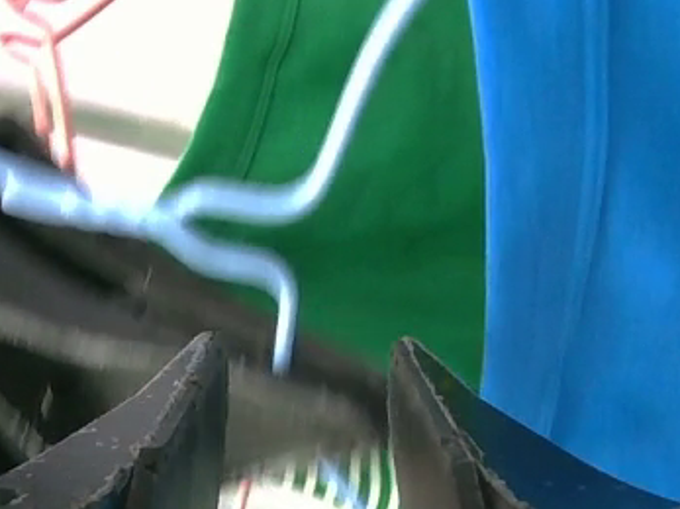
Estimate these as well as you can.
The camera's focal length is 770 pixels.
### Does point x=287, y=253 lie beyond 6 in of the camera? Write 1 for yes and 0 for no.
1

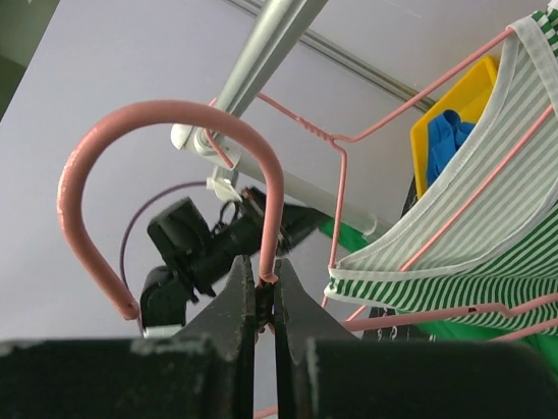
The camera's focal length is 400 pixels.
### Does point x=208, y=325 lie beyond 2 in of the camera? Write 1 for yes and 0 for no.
1

